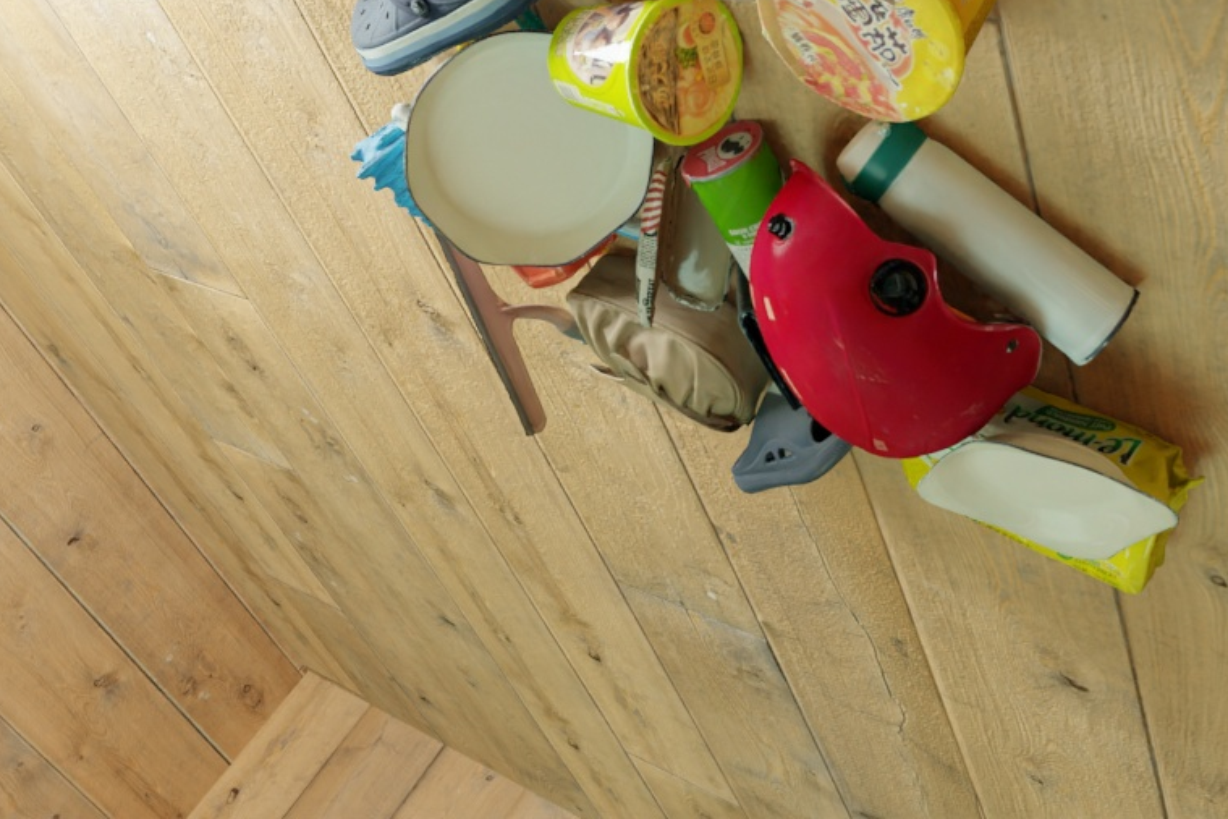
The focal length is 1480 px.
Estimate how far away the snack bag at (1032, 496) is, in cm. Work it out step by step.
Endpoints: (903, 459), (1153, 575)
Real span ≈ 22.4 cm
Apparent span = √((1153 − 903)² + (575 − 459)²) = 276 px
Distance = focal length × real span ÷ apparent span = 1480 × 22.4 ÷ 276 = 120.1 cm
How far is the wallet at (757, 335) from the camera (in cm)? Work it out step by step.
Endpoints: (737, 273), (794, 409)
Real span ≈ 12.6 cm
Apparent span = √((794 − 737)² + (409 − 273)²) = 147 px
Distance = focal length × real span ÷ apparent span = 1480 × 12.6 ÷ 147 = 126.9 cm
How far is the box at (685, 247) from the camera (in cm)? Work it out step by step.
Endpoints: (670, 147), (645, 326)
Real span ≈ 15.1 cm
Apparent span = √((670 − 645)² + (326 − 147)²) = 181 px
Distance = focal length × real span ÷ apparent span = 1480 × 15.1 ÷ 181 = 123.5 cm
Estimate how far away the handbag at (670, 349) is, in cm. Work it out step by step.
Endpoints: (572, 289), (764, 392)
Real span ≈ 20.3 cm
Apparent span = √((764 − 572)² + (392 − 289)²) = 218 px
Distance = focal length × real span ÷ apparent span = 1480 × 20.3 ÷ 218 = 137.8 cm
